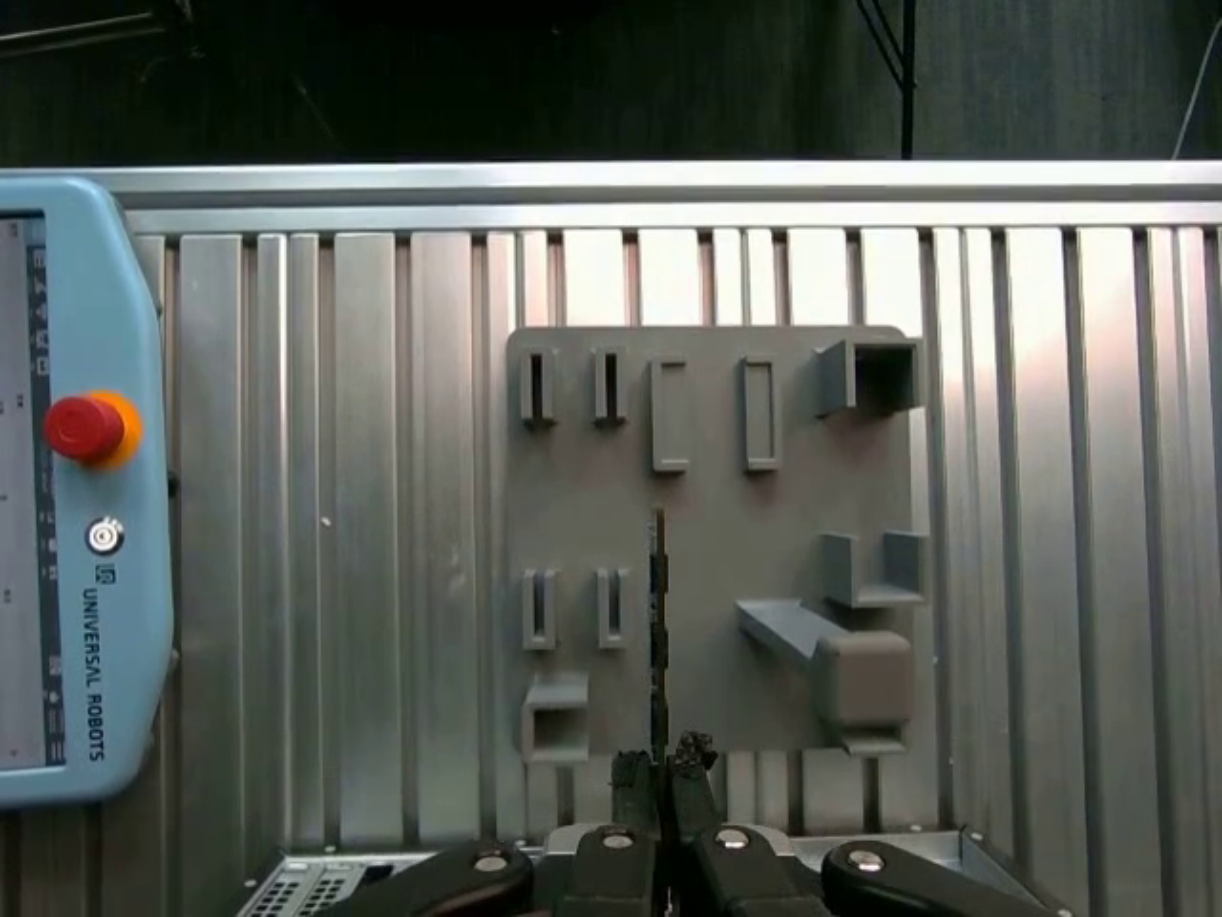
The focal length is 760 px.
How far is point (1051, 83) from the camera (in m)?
1.274
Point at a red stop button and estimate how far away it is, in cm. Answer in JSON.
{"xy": [83, 428], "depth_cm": 33.0}
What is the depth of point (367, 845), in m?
0.379
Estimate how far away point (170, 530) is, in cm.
38.3
